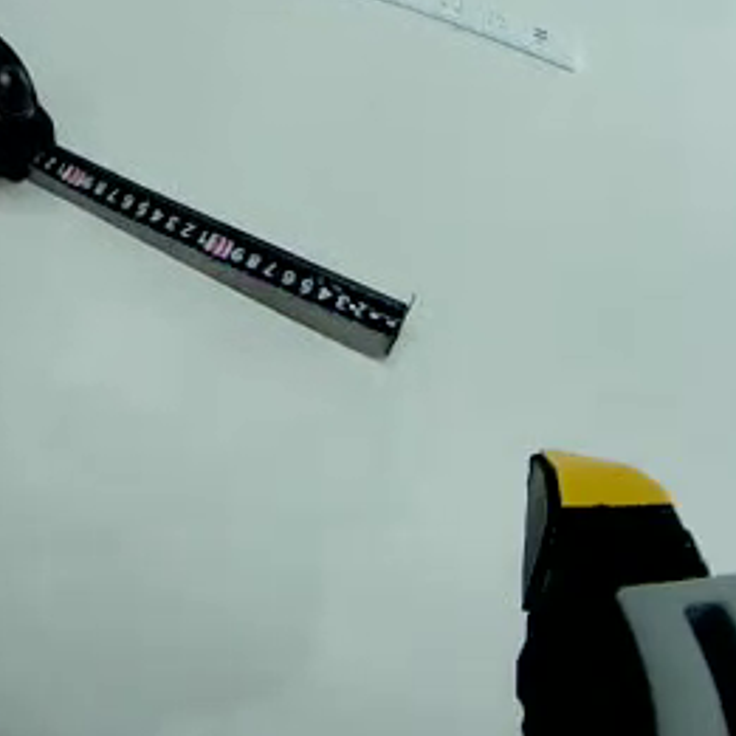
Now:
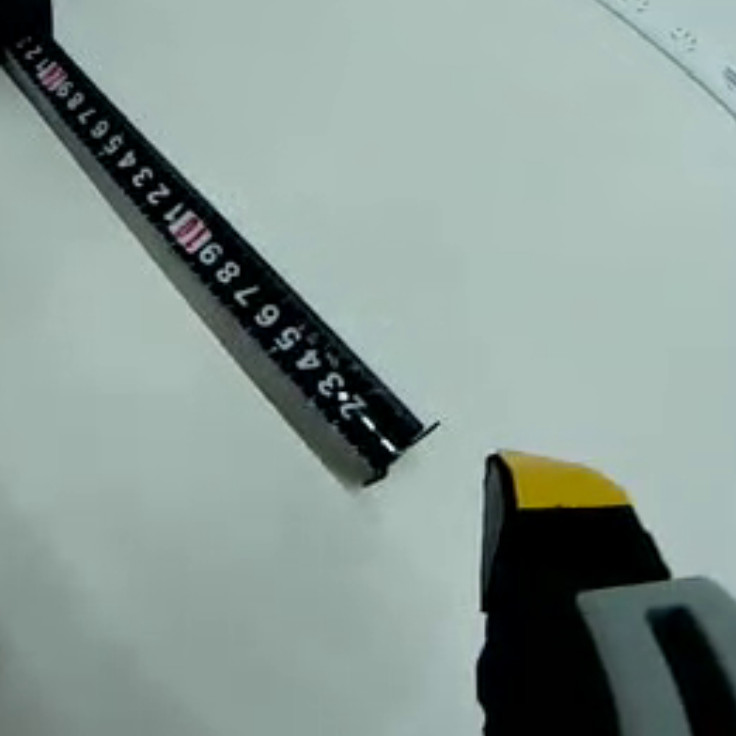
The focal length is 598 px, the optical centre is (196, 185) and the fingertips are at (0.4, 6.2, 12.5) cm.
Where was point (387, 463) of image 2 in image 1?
[396, 333]
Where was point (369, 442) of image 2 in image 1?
[381, 325]
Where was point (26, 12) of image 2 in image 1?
[36, 134]
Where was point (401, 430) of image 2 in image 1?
[397, 312]
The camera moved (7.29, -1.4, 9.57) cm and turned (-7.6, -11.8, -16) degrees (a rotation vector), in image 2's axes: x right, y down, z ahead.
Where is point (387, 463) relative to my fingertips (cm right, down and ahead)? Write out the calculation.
In image 1: (396, 333)
Lens distortion: too large to triangulate
Depth by eye ≈ 15.4 cm
Right of the camera ≈ 5.6 cm
Down from the camera ≈ 8.1 cm
Offset = (right, down, depth) − fingertips = (5.6, 8.1, 15.4) − (0.4, 6.2, 12.5) = (5.2, 1.9, 2.9) cm
If I closed now, would that point be between the fingertips? no
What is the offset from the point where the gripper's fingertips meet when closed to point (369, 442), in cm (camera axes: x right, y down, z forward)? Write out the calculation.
In image 1: (381, 325)
Lens distortion: noticeable, but triangulation still works here
Corrected for the turn = (381, 325) rotated by (7.6, 11.8, 16) degrees = (479, 317)
Disparity in y = 317 − 442 = -125 px
Pixels from centre = 317 − 185 = 132 px
Depth = (focal length × move down − pixels from centre × move ahead) ÷ disparity = (598 × (-1.4) − 132 × 9.57) ÷ (-125) = (-837.2 − 1263.24) ÷ (-125) = -2100.44 ÷ (-125) = 16.8 cm
Right of the camera ≈ 5.4 cm
Down from the camera ≈ 8.0 cm
Offset = (right, down, depth) − fingertips = (5.4, 8.0, 16.8) − (0.4, 6.2, 12.5) = (5.0, 1.8, 4.3) cm
If I closed now, would that point be between the fingertips? no
